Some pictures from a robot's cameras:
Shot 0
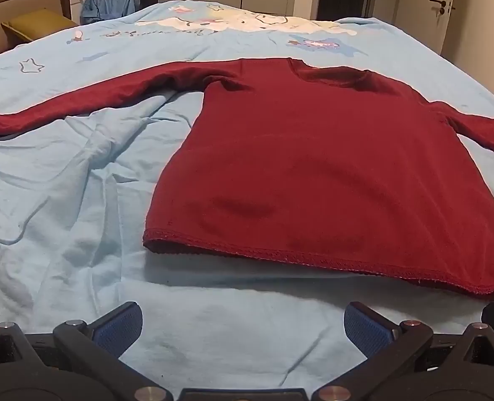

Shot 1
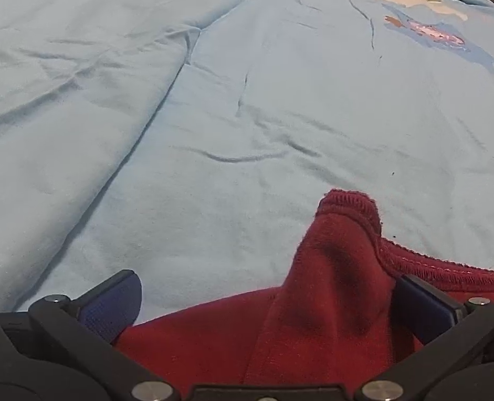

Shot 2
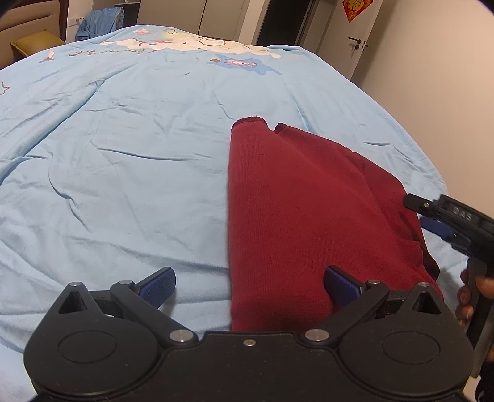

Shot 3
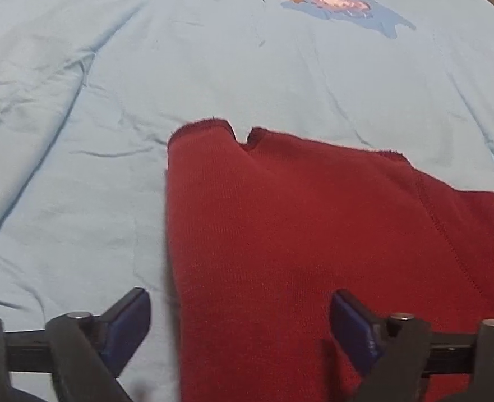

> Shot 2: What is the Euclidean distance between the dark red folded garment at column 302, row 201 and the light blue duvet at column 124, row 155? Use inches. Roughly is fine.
8 inches.
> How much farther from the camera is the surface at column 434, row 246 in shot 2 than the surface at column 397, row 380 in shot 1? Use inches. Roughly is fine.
9 inches.
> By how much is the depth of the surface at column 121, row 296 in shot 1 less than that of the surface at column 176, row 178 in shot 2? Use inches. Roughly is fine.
5 inches.
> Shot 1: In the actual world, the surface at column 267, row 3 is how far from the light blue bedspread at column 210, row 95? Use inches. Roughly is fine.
12 inches.
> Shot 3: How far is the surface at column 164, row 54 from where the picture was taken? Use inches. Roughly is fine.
17 inches.
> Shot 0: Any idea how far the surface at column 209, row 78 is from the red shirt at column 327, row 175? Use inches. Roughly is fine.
11 inches.
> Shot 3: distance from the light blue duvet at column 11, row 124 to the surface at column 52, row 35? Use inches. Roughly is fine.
7 inches.
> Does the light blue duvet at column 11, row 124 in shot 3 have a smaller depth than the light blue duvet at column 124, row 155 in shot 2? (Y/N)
N.
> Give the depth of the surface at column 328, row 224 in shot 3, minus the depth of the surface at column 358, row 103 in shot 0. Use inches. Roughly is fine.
-9 inches.
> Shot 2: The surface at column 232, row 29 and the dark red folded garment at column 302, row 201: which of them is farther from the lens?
The surface at column 232, row 29.
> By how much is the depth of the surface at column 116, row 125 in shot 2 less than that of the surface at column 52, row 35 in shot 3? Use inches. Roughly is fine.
6 inches.
